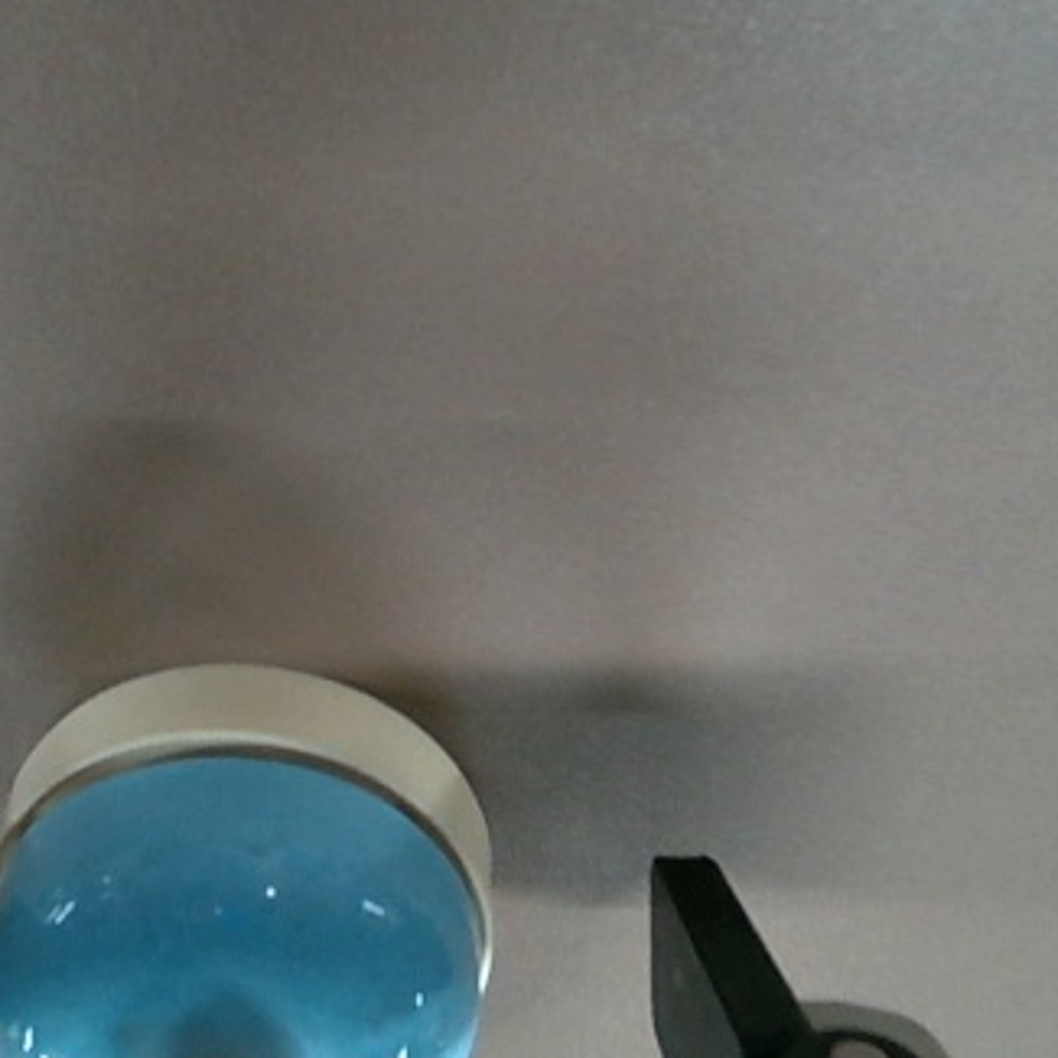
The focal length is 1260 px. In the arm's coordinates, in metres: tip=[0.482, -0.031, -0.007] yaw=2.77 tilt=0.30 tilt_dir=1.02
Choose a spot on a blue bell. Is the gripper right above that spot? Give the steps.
Blue bell: pixel (239, 974)
Where the gripper would land: (279, 883)
Error right in the image: about -0.001 m
Error up in the image: about 0.019 m (as if seen from straight overhead; perspective puts the point's pixel below the landing spot)
Image right, in the arm's axes = (cos(yaw), sin(yaw)) = (cos(2.77), sin(2.77)) = (-0.932, 0.363)
Image up, in the arm's axes = (-sin(yaw), cos(yaw)) = (-0.363, -0.932)
Move = error right * image right + error up * image up = -0.001 * (-0.932, 0.363) + 0.019 * (-0.363, -0.932) = (-0.006, -0.018) m
Goal = tip + move = (0.482, -0.031) + (-0.006, -0.018) = (0.476, -0.049) m
Length of the move = sqrt((-0.006)^2 + (-0.018)^2) = 0.019 m
Lined up (within 0.02 m)? 0.019 < 0.02, so yes
